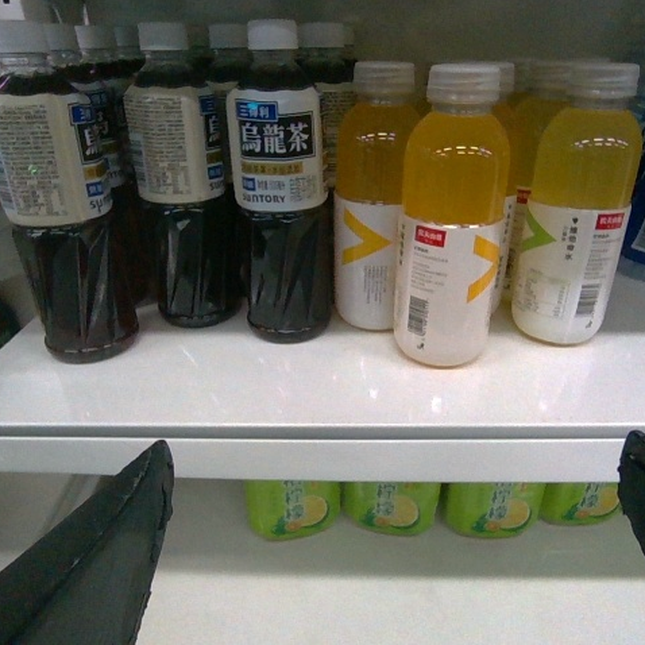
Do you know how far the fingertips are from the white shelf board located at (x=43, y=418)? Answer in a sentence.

The separation between the fingertips and the white shelf board located at (x=43, y=418) measures 30.3 centimetres.

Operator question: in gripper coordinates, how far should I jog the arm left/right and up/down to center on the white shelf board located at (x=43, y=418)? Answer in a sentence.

The in-plane displacement from the gripper axis to the white shelf board located at (x=43, y=418) amounts to 19.6 centimetres to the left and 14.2 centimetres down.

